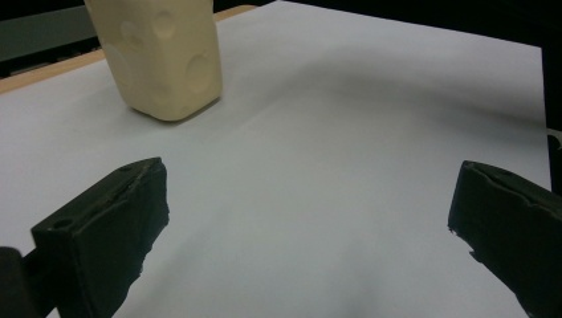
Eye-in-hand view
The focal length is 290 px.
nearer the camera, the point at <338, 47> or the cup @ <162, 60>: cup @ <162, 60>
distance from the point at <525, 194> to the point at <272, 286> (inches): 5.0
the point at <13, 151> z-depth (inches): 9.5
